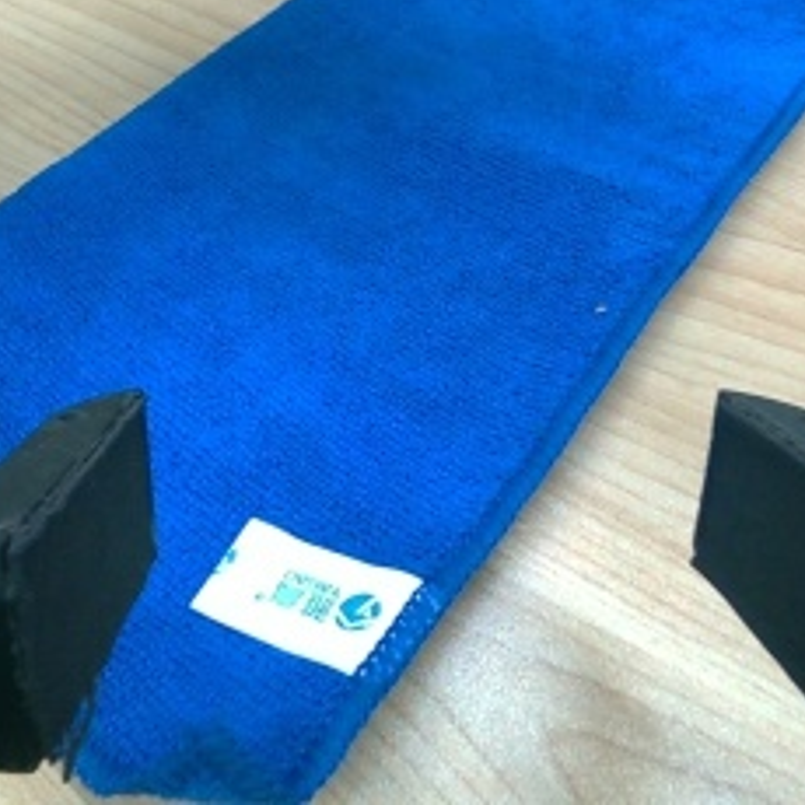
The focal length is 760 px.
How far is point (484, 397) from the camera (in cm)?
16.0
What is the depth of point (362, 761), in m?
0.13
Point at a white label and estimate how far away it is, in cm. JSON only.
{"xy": [316, 603], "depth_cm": 13.9}
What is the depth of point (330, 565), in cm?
14.3
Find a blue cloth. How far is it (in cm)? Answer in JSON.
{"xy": [358, 250], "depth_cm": 18.6}
